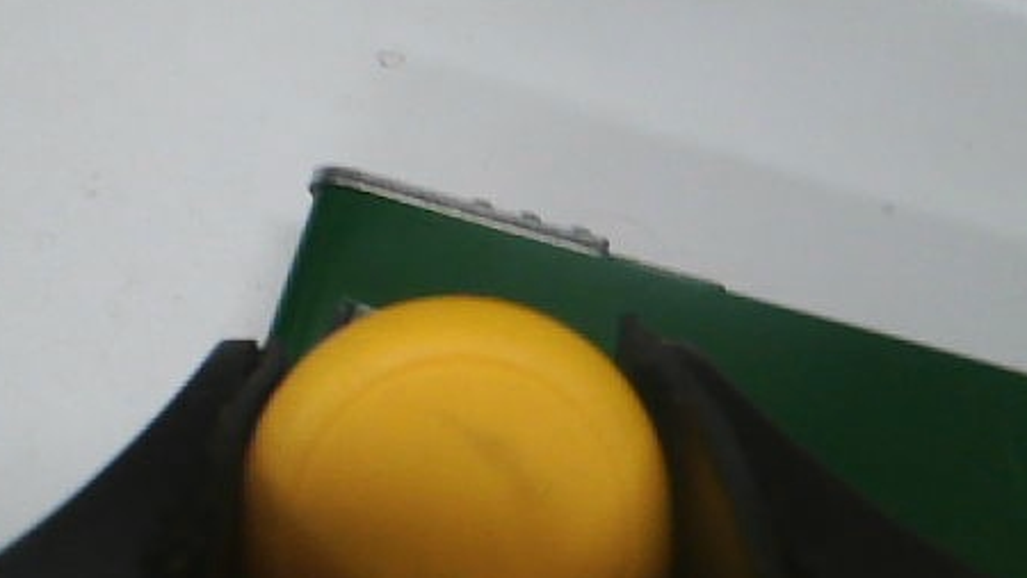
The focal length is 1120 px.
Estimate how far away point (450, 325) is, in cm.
10.5
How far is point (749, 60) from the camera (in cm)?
40.4
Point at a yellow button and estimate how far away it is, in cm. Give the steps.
Position in the image: (459, 503)
Endpoints: (245, 526), (667, 526)
Size in pixels = 667 − 245 = 422 px
Real size ≈ 3.8 cm
Depth = focal length × real size ÷ size in pixels = 1120 × 3.8 ÷ 422 = 10.1 cm
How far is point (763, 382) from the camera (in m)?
0.289
